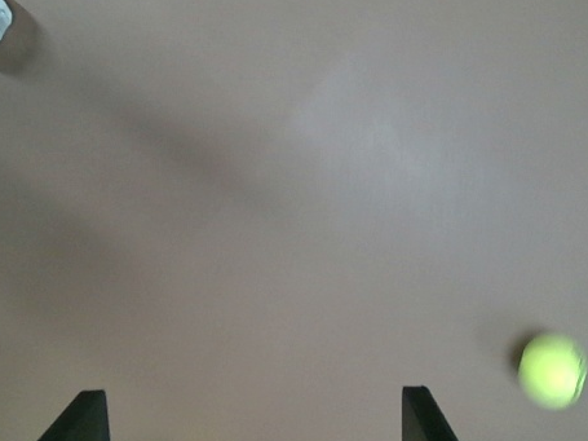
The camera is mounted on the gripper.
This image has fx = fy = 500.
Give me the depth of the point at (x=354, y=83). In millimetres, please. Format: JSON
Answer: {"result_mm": 554}
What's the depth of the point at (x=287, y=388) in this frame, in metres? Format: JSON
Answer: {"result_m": 0.622}
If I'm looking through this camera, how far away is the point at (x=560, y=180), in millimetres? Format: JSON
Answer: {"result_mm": 568}
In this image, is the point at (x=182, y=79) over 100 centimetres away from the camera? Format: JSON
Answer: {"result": false}
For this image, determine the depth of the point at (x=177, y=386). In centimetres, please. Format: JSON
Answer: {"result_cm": 62.5}
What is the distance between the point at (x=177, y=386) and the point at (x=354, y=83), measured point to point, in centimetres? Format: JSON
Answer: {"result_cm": 42.3}
